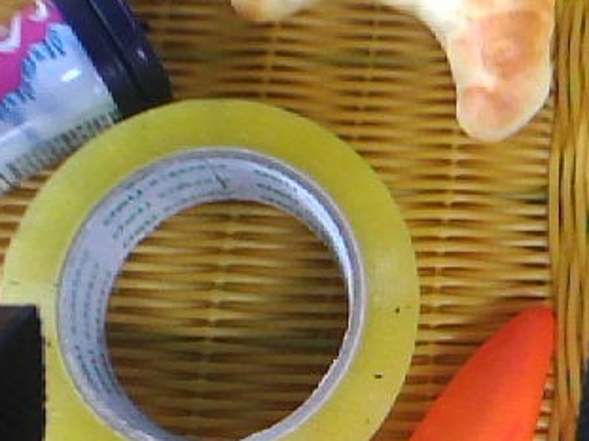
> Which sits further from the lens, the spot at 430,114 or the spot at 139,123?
spot at 430,114
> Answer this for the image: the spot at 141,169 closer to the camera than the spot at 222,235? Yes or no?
Yes.
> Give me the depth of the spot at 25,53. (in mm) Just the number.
272
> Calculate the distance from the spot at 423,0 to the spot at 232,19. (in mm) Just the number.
69
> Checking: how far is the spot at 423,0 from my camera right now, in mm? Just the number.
298
